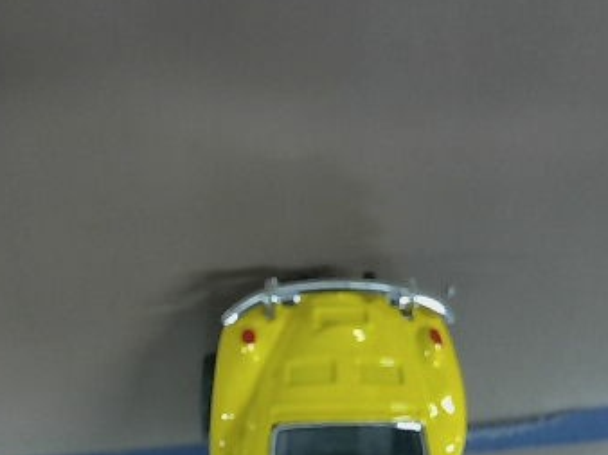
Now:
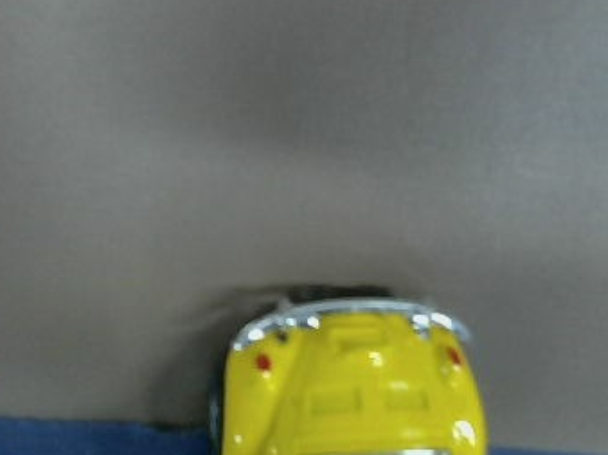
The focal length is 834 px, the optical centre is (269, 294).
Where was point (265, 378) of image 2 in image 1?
moved
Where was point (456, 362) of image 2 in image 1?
moved
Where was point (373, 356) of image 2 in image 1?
moved
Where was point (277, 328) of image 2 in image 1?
moved
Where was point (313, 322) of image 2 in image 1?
moved
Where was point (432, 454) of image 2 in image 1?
moved
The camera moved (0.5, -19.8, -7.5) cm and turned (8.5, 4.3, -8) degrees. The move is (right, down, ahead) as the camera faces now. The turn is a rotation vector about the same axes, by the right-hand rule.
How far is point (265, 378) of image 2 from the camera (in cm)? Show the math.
Same point in image 1: it moved, so can't triangulate
Estimated depth: about 13.3 cm
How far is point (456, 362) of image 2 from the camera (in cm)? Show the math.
Same point in image 1: it moved, so can't triangulate
Estimated depth: about 13.7 cm
